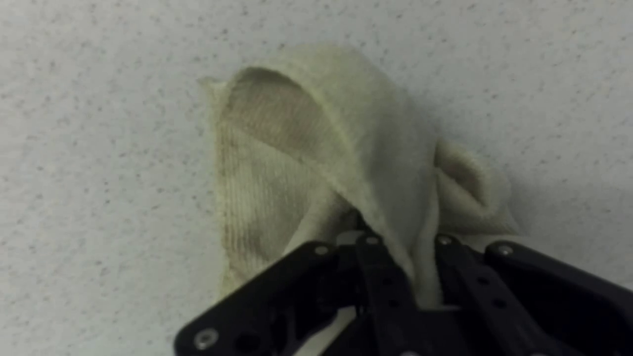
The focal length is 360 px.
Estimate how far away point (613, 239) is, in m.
0.20
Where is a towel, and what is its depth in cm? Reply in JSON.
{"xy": [330, 150], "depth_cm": 14.6}
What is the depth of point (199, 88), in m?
0.16
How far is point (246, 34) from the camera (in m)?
0.15
